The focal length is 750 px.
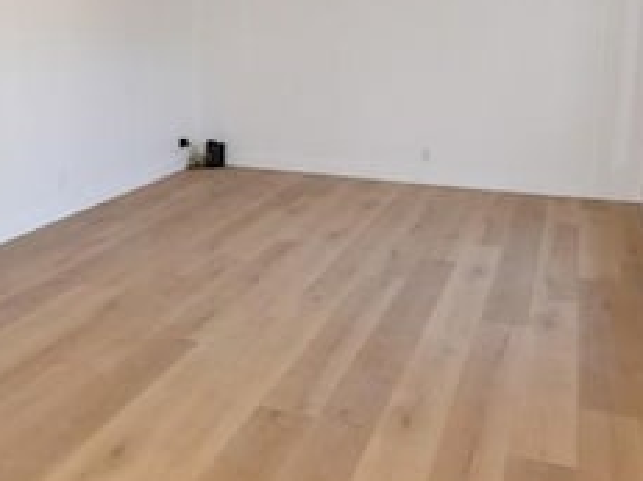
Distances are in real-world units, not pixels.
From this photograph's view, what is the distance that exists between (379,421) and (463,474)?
40 centimetres

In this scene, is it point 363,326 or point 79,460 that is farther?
point 363,326

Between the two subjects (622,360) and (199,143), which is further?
(199,143)

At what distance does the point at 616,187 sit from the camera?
607 centimetres

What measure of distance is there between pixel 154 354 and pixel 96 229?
78.7 inches

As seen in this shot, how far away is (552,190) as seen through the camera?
6237mm

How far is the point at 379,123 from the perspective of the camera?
6578mm

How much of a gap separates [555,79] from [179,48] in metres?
3.27

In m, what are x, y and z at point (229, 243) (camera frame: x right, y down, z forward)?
(-0.61, -0.01, 4.92)

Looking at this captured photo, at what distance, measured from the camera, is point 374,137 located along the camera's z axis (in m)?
6.63

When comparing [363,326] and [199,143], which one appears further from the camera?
[199,143]

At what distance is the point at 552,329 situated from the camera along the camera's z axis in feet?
12.4

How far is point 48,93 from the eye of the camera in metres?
5.06

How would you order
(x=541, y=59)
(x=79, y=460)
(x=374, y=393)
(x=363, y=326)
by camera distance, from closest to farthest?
(x=79, y=460), (x=374, y=393), (x=363, y=326), (x=541, y=59)

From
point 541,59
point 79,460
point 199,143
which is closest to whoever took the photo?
point 79,460

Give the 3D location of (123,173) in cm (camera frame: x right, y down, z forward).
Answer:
(-162, -57, 607)

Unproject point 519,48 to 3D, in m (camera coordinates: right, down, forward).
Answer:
(1.61, -1.59, 6.01)

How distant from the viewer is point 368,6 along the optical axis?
6296 millimetres

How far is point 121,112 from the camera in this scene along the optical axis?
19.4 feet

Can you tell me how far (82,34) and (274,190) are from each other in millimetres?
1977

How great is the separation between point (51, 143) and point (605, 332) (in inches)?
147

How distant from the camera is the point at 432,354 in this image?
348 cm

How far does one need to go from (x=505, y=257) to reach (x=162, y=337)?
225cm
